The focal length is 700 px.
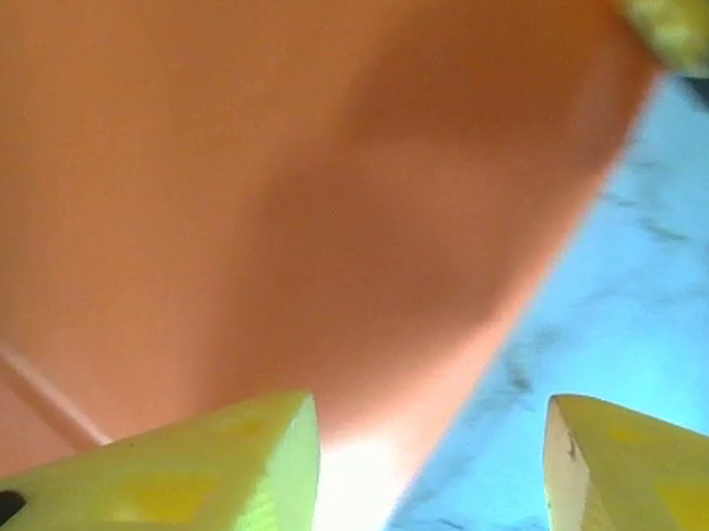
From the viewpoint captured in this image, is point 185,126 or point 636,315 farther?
point 636,315

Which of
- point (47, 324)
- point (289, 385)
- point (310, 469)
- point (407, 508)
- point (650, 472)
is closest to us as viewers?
point (650, 472)

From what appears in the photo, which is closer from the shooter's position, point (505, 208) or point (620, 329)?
point (505, 208)

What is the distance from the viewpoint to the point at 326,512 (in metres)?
0.202

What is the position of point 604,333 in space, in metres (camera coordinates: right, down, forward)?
(0.090, 0.024, 0.246)

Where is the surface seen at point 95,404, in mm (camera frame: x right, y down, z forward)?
(-56, 30, 162)

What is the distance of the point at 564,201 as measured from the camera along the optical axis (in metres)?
0.217

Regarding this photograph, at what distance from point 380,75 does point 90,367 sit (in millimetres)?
94

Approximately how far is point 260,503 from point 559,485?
4.0cm

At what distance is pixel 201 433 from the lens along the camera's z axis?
8.2 centimetres

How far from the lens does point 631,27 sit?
0.208m

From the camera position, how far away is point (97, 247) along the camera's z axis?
152 mm

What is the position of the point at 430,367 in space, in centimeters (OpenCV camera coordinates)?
(2.3, 3.0, 20.8)

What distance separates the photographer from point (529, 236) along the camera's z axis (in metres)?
0.213

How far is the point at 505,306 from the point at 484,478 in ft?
0.199

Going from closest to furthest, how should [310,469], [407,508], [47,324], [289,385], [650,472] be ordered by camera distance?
1. [650,472]
2. [310,469]
3. [47,324]
4. [289,385]
5. [407,508]

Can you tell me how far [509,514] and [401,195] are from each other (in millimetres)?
129

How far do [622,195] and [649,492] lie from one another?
18.0cm

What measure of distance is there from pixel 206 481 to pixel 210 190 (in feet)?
0.311

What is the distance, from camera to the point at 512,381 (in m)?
0.229

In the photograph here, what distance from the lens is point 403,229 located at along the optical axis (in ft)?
0.619

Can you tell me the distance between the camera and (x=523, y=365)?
9.01 inches

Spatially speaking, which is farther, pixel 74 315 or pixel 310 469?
pixel 74 315
